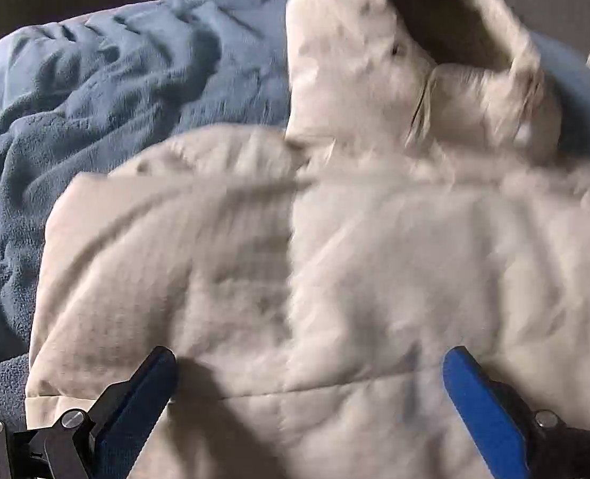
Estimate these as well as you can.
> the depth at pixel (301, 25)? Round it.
About 23 centimeters.
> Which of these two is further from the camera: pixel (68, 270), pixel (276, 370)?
Pixel (68, 270).
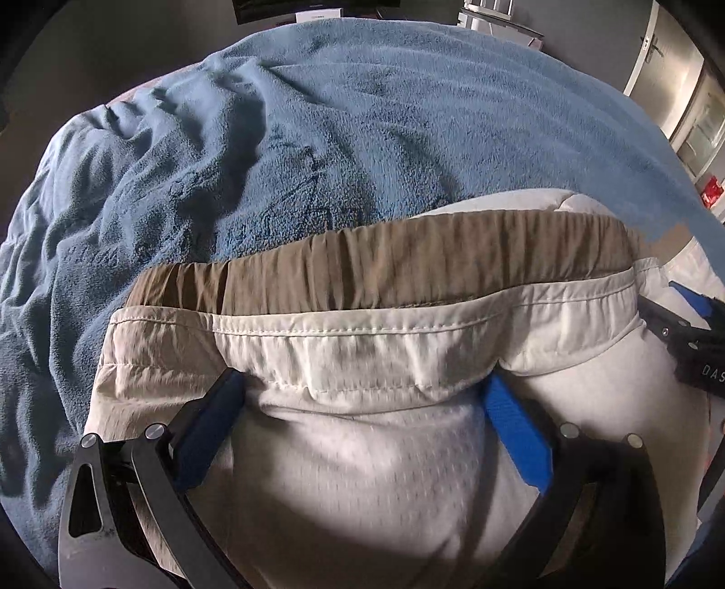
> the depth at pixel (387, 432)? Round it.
About 10 centimeters.
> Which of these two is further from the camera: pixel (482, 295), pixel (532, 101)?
Pixel (532, 101).
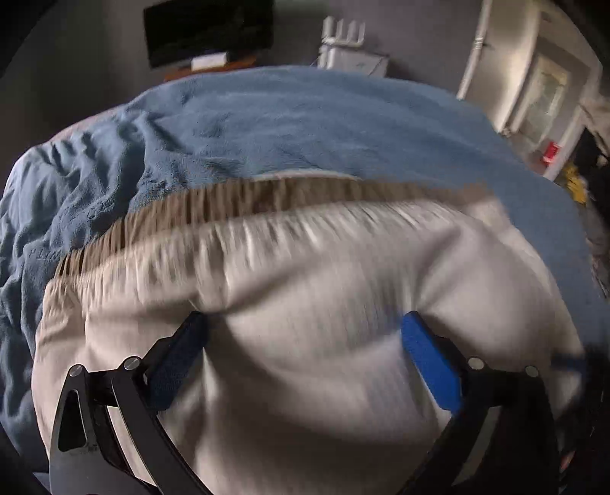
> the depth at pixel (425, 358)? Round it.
About 8 centimeters.
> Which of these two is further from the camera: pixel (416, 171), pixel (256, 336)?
Pixel (416, 171).
